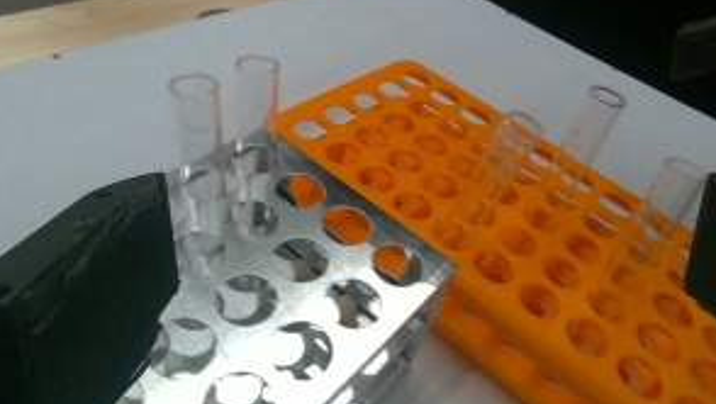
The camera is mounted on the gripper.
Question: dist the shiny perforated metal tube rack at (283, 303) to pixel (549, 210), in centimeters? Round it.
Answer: 15

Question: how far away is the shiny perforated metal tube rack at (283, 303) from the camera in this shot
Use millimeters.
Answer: 163

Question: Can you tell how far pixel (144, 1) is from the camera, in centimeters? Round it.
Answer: 46

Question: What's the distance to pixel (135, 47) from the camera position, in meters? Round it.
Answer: 0.37

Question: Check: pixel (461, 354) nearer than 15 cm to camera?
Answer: no

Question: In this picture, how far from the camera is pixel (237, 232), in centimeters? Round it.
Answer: 18

